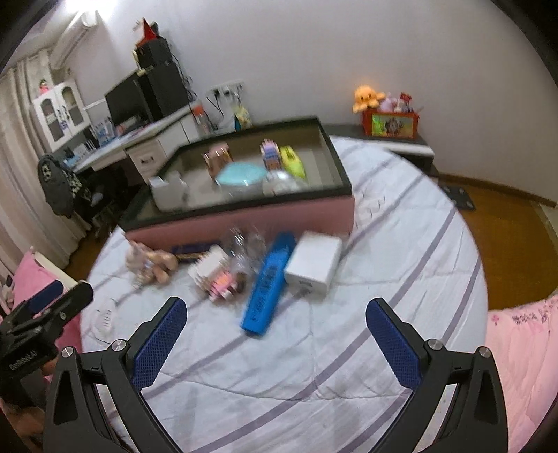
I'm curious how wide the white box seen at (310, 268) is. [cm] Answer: Roughly 4.2 cm.
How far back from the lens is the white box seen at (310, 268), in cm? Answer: Close to 17.9 cm.
